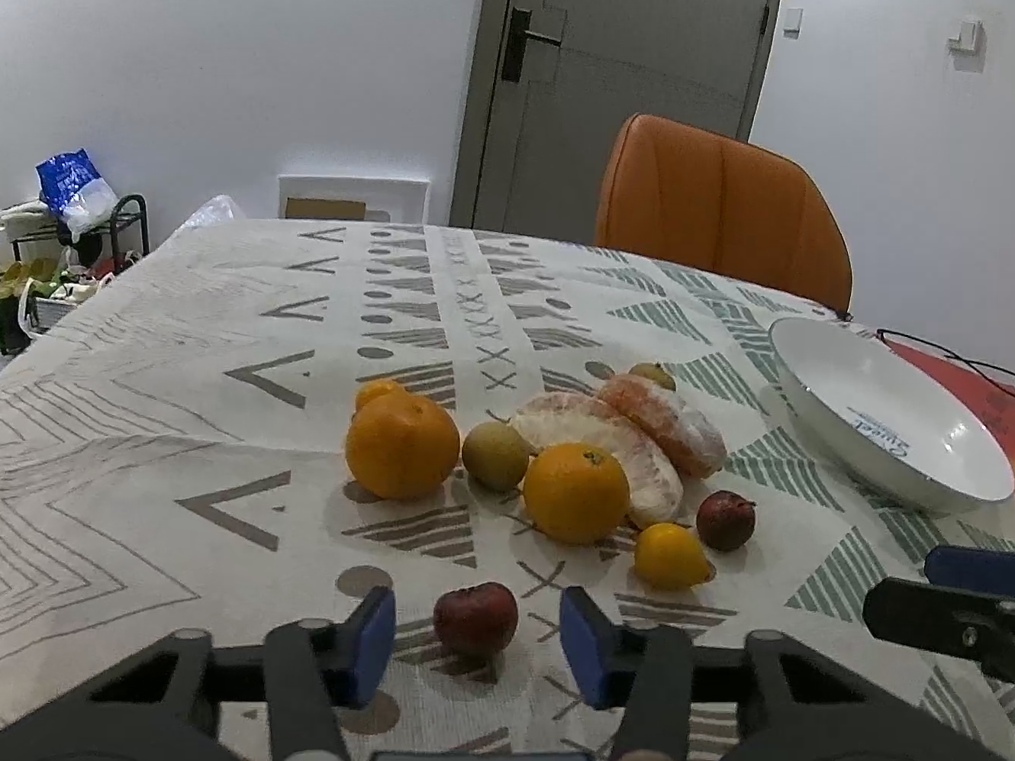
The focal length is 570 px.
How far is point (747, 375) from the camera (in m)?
0.341
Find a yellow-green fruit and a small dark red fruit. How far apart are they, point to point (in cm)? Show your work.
Yellow-green fruit: at (492, 453), depth ≈ 21.6 cm
Small dark red fruit: at (479, 617), depth ≈ 15.3 cm
Gap in the image plane ≈ 4.7 cm
Depth gap = 21.6 - 15.3 = 6.3 cm
Distance = √(gap in the image plane² + depth gap²) = √(4.7² + 6.3²) = 7.9 cm
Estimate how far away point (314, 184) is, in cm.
143.0
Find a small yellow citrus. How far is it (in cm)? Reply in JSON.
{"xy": [670, 559], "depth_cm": 18.7}
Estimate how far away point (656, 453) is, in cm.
23.3
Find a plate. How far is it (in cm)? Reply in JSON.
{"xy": [882, 414], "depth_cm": 33.6}
